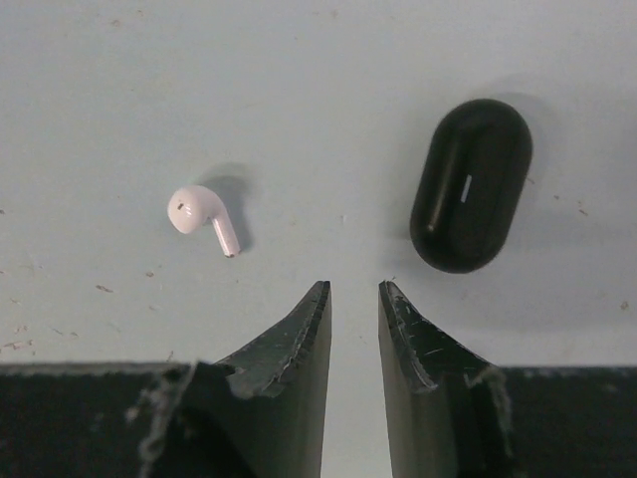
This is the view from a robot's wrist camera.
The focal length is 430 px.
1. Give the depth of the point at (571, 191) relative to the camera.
7 inches
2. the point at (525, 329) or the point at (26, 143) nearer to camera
The point at (26, 143)
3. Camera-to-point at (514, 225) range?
7 inches
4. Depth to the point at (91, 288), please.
7 inches
